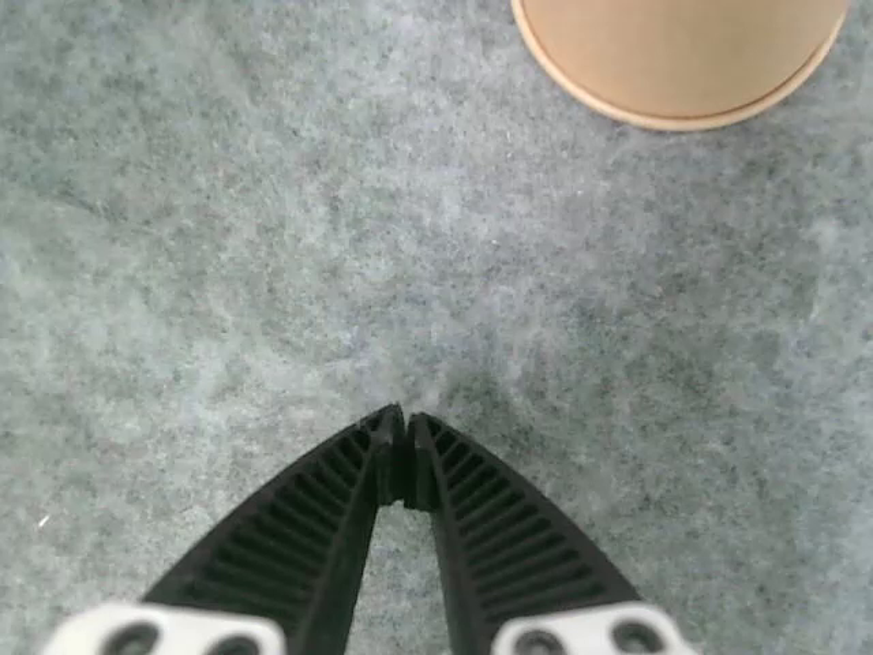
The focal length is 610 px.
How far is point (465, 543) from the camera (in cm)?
9.2
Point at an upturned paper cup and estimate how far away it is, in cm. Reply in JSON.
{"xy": [679, 55], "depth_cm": 13.2}
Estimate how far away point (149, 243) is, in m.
0.140
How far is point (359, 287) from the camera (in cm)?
13.9
